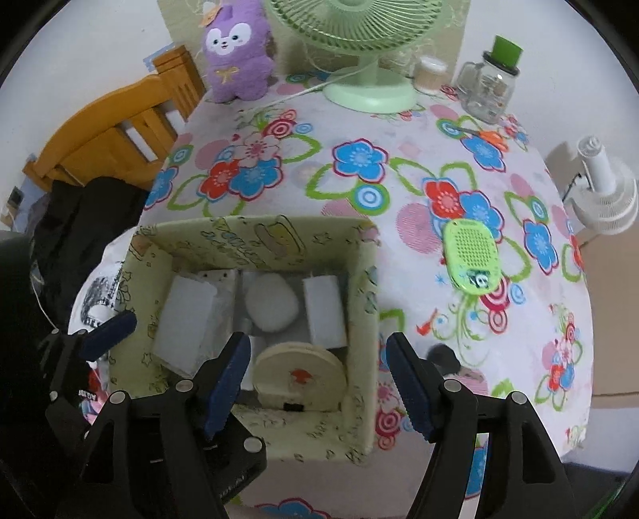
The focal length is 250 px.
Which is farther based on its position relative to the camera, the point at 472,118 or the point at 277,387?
the point at 472,118

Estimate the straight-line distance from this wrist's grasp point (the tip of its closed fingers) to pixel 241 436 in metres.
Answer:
0.066

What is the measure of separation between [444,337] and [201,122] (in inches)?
20.12

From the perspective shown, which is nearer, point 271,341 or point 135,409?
point 135,409

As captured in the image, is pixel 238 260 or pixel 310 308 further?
pixel 238 260

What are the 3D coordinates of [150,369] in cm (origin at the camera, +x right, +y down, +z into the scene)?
(-15.2, 8.8, 17.4)

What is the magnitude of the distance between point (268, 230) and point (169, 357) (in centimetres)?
13.5

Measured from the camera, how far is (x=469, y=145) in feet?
0.994

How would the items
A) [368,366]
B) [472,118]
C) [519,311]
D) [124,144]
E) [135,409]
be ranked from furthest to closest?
[124,144]
[472,118]
[519,311]
[368,366]
[135,409]

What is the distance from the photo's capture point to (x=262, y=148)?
12.49 inches

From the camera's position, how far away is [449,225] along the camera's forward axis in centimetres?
25.0

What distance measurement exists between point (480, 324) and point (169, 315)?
11.99 inches

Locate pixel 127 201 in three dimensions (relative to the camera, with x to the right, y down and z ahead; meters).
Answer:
(-0.637, -0.241, 0.616)

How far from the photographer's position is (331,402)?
0.180 metres

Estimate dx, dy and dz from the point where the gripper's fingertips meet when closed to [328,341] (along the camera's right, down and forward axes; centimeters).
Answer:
(0.7, 1.4, 4.7)

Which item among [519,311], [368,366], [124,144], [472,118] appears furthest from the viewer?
[124,144]

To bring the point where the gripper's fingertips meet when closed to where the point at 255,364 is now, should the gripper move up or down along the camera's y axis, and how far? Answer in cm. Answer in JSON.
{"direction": "down", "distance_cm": 3.3}

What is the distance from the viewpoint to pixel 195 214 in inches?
11.18

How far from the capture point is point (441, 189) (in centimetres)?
27.5

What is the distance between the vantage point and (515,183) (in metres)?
0.275

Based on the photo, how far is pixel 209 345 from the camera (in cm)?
18.5

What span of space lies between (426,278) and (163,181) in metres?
0.400

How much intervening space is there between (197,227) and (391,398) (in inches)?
8.83

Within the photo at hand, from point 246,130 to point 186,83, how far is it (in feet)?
0.792

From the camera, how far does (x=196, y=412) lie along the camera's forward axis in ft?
0.217

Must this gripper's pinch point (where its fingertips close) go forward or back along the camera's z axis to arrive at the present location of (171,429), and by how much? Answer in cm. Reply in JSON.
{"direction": "back", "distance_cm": 7.7}

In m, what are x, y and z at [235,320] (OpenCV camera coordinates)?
(-0.075, 0.043, 0.213)
